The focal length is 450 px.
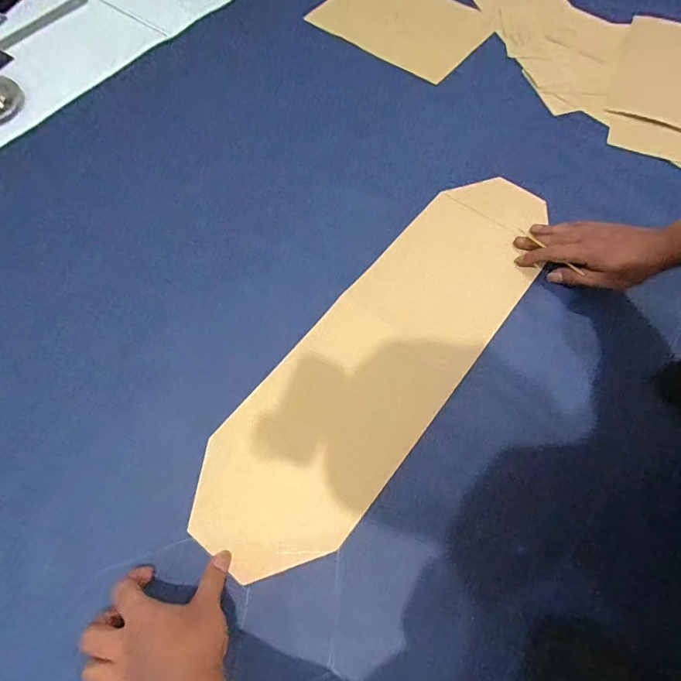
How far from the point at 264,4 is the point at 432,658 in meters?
1.065

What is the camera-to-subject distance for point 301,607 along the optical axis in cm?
42.9

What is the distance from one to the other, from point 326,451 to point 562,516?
0.255 m

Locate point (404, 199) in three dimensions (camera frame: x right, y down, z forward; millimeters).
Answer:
(117, -258, 818)

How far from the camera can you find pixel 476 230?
625mm

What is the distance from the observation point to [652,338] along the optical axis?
0.552m

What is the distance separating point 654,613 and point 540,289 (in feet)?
1.178

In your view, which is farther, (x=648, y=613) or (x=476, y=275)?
(x=476, y=275)

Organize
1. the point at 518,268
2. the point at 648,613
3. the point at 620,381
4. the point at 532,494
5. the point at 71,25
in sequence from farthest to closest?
the point at 71,25
the point at 518,268
the point at 620,381
the point at 532,494
the point at 648,613

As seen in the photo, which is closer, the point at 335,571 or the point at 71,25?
the point at 335,571

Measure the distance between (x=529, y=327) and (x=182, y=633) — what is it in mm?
486

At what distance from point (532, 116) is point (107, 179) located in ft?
2.399

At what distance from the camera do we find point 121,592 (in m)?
0.392

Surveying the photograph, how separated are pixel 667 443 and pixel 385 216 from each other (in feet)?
1.866

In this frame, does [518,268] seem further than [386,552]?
Yes

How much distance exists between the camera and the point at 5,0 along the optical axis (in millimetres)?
804

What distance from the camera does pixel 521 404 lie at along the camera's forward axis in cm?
52.3

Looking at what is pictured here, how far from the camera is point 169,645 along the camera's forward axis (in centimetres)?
34.6

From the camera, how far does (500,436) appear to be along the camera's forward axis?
0.505m

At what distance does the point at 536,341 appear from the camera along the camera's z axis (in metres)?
0.556

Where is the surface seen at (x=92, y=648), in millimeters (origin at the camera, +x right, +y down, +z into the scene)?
(-204, 254, 368)

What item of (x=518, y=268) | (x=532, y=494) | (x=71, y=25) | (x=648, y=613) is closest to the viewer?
(x=648, y=613)

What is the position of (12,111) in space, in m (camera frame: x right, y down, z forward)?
(-0.513, -0.359, 0.699)
